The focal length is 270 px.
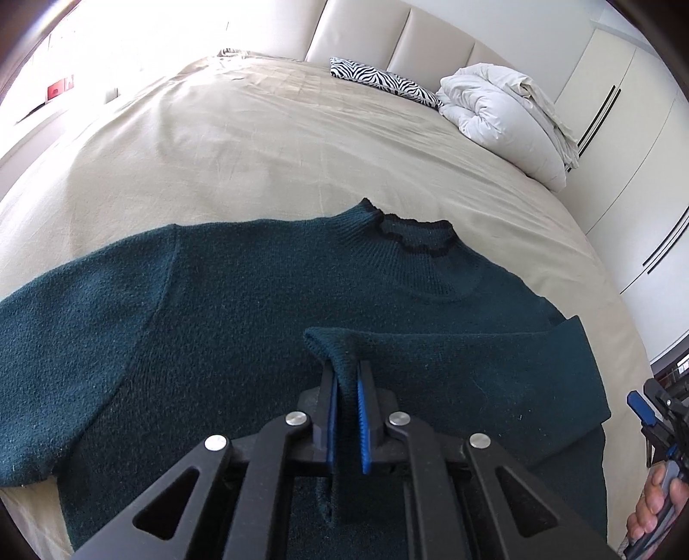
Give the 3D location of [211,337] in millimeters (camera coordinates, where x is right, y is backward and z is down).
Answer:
(-71, -126, 22)

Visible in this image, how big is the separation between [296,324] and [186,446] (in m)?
0.092

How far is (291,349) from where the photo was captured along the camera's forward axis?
0.140 meters

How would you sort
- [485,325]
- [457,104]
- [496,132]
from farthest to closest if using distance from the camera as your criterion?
[457,104]
[496,132]
[485,325]

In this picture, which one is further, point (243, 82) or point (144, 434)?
point (243, 82)

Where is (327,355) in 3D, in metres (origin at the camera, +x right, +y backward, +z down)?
(-0.009, -0.127, 0.029)

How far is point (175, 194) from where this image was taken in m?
0.181

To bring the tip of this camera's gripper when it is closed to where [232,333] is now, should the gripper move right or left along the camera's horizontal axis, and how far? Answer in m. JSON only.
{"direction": "left", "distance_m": 0.061}

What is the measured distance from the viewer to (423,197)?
12.30 inches

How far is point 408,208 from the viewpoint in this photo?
28.0cm

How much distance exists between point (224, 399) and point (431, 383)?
120mm

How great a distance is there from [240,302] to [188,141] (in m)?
0.245

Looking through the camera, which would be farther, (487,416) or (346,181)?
(346,181)

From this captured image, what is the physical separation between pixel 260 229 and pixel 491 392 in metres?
0.205

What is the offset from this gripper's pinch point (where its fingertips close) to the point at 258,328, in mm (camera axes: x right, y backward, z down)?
(-47, -8, -17)

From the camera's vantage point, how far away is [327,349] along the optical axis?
0.420 ft

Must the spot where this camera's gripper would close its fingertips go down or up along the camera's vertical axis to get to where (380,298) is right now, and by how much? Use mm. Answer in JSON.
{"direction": "up", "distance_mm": 33}

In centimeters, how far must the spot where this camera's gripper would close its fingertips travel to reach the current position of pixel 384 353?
3.1

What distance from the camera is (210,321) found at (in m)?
0.130

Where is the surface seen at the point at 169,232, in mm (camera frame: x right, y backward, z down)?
(-123, -150, -45)

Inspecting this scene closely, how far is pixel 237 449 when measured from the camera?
66 millimetres

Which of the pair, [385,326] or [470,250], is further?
[470,250]

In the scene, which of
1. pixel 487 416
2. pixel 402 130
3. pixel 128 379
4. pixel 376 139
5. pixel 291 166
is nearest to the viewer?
pixel 128 379

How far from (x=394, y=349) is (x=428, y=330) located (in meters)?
0.039

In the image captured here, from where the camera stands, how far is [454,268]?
235 millimetres

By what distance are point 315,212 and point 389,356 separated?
140 mm

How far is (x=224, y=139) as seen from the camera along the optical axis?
0.256 metres
